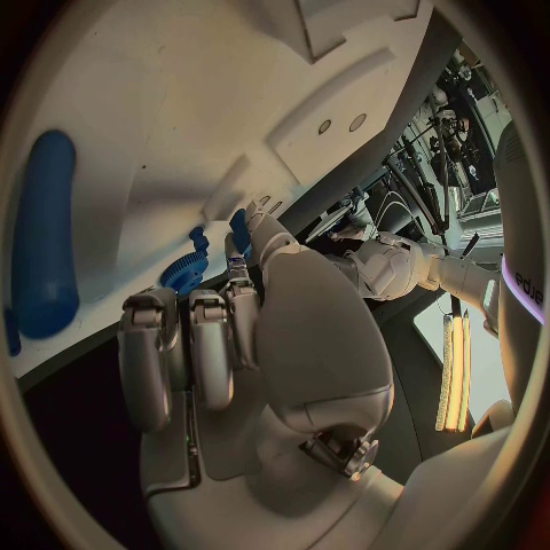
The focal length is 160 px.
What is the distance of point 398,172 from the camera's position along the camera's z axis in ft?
1.385

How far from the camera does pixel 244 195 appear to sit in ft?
0.397

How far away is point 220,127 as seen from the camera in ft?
0.206

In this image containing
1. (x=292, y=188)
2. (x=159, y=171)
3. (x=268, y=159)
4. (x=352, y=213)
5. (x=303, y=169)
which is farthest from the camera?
(x=352, y=213)

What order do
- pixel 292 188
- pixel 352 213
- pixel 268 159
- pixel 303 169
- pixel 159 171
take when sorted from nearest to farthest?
pixel 159 171 < pixel 268 159 < pixel 303 169 < pixel 292 188 < pixel 352 213

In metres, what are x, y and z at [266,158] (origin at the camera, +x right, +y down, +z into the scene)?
(-0.004, -0.072, 0.107)

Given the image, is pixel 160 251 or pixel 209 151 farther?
pixel 160 251

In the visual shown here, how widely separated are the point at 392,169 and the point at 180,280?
0.717 metres

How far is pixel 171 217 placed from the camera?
0.091 metres

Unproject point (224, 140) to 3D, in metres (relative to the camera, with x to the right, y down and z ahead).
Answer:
(-0.026, -0.060, 0.071)

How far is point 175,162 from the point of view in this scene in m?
0.061

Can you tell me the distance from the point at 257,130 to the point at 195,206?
0.201 feet

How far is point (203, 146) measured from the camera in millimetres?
65

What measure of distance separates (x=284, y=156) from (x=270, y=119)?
3.2cm

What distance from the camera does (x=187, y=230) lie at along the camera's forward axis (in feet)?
0.391

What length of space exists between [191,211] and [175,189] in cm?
2.8

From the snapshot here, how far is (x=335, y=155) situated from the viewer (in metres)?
0.157

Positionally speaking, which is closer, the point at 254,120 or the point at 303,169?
the point at 254,120

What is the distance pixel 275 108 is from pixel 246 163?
0.114 ft

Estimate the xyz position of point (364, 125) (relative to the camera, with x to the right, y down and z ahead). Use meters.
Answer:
(0.104, -0.132, 0.121)

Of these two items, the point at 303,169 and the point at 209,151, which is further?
the point at 303,169

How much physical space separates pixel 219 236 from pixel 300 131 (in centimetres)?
12.7

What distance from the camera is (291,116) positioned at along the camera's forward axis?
81 millimetres
